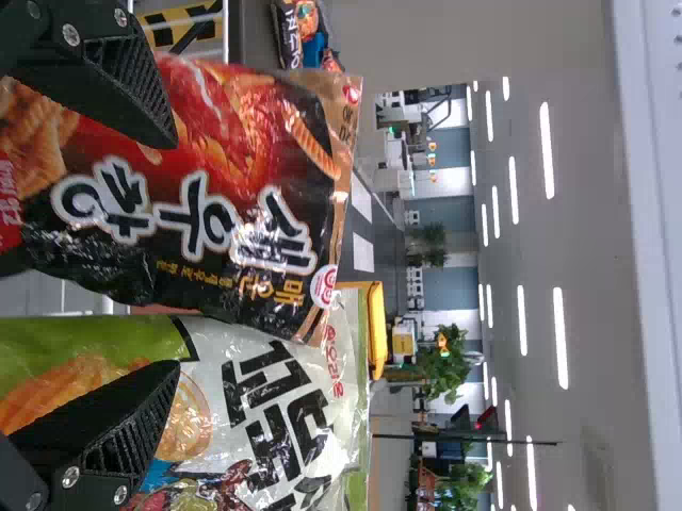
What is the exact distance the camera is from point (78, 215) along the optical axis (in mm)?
212

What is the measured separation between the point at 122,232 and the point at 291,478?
0.159 m

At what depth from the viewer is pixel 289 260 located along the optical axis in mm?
224

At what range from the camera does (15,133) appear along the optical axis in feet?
0.669

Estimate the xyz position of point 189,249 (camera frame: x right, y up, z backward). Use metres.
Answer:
(-0.081, 0.002, -0.217)

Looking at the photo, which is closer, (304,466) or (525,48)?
(304,466)

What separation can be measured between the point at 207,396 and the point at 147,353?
0.037m

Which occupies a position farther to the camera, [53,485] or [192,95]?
[192,95]

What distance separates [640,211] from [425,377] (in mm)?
7598

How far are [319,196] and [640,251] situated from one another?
180mm

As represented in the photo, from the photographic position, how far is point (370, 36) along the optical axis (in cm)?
171.4

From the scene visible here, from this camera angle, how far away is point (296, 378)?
238 millimetres

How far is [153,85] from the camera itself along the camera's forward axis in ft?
0.463

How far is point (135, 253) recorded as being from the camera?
0.217m

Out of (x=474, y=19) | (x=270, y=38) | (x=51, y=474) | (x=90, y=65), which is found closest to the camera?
(x=51, y=474)

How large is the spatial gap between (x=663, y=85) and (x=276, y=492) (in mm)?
309

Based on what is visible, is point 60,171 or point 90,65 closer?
point 90,65

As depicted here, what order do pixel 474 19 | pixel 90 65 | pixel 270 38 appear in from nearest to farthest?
1. pixel 90 65
2. pixel 270 38
3. pixel 474 19

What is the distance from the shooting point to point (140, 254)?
21.7cm

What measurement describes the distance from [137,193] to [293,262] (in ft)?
0.284

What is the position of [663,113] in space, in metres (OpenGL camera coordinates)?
(0.177, 0.078, -0.232)

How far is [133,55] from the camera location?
5.07 inches

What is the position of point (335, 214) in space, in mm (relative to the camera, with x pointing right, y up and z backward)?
(-6, 21, -231)
